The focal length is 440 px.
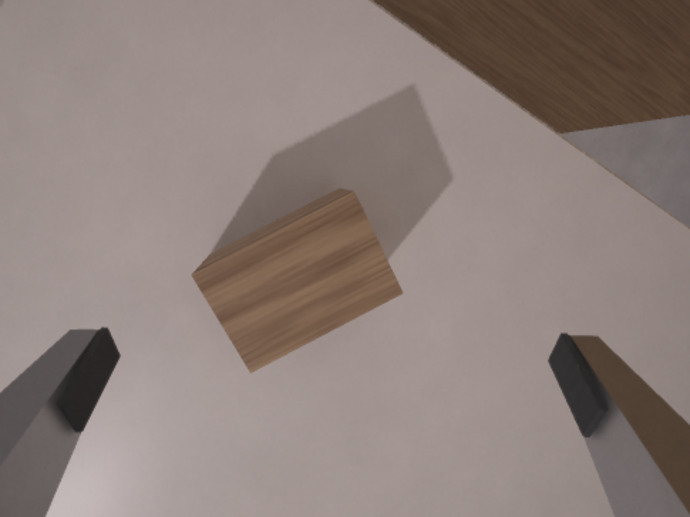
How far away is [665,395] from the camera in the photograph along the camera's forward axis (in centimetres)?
33.3

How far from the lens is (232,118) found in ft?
0.829

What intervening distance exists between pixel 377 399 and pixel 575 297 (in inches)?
6.06

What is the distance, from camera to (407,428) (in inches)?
12.06

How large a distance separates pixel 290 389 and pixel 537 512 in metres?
0.216

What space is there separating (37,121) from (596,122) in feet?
3.626

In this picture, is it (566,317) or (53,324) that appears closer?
(53,324)

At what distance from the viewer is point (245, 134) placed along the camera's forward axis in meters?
0.255

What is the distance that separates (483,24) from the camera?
2.947 ft

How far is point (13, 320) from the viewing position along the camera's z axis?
0.256m

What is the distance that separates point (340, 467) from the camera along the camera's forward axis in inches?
12.00

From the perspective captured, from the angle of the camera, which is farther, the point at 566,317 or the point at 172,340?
the point at 566,317

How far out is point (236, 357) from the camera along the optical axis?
0.279 m

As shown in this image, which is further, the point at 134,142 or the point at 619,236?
the point at 619,236

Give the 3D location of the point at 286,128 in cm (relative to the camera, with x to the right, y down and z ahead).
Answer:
(-3.4, -7.6, 25.8)

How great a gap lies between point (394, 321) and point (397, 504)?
0.139m

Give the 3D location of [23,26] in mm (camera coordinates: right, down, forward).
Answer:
(-168, -121, 230)
